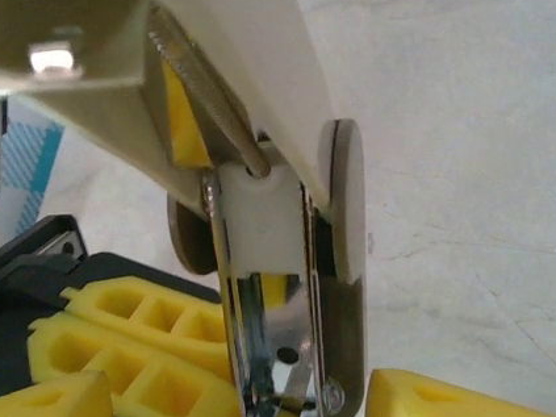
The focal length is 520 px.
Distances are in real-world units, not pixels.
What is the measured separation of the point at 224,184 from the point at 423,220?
0.221m

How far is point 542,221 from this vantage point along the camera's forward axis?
244 mm

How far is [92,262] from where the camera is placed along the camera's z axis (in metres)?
0.137

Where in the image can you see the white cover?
(142,44)

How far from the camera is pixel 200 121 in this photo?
7.2cm

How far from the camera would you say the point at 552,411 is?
231 millimetres

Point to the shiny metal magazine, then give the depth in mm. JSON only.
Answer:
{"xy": [267, 332], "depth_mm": 93}

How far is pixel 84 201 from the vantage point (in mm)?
535

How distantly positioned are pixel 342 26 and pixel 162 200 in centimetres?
20.7

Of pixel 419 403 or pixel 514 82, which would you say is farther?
pixel 514 82

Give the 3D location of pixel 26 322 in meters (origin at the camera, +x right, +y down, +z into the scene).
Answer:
(-0.059, 0.027, 0.116)

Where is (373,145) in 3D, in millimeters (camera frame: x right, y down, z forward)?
(55, -37, 308)

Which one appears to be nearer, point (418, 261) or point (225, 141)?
point (225, 141)

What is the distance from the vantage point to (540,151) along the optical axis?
0.249m

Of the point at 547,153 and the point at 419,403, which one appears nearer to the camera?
the point at 419,403

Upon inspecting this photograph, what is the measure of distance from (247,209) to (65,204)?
0.539 meters

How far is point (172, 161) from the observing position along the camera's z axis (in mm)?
75

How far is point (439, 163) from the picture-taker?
0.280 metres
